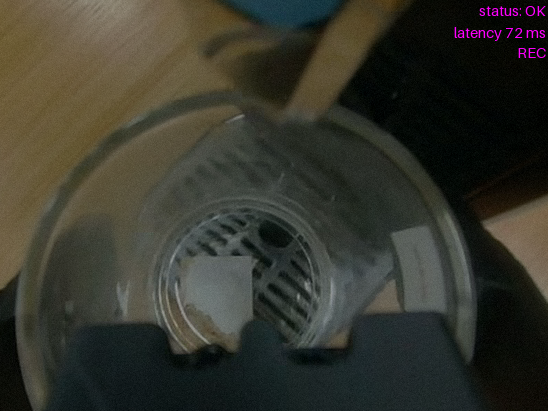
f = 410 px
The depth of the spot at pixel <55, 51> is twenty centimetres.
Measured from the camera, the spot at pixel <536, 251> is eighteen centimetres away.
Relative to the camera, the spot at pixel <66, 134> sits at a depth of nineteen centimetres.
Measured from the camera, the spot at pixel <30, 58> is twenty centimetres away.
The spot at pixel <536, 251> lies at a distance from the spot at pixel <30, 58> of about twenty-five centimetres.
